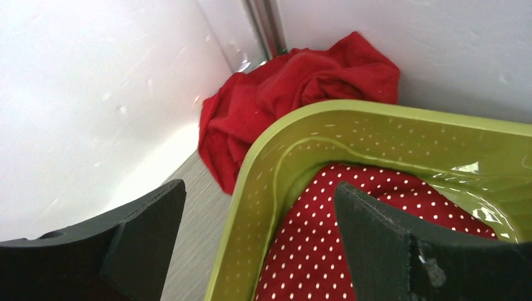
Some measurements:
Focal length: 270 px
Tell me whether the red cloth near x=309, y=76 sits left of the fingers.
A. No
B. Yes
A
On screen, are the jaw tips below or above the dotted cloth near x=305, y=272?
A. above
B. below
A
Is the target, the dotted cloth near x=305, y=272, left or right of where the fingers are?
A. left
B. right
B
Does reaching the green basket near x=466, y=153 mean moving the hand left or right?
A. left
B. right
B
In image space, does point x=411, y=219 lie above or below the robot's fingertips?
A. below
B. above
A
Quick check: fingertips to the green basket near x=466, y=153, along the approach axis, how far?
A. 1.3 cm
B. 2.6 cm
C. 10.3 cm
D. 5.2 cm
D
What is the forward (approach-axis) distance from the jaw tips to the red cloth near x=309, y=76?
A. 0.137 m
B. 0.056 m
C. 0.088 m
A
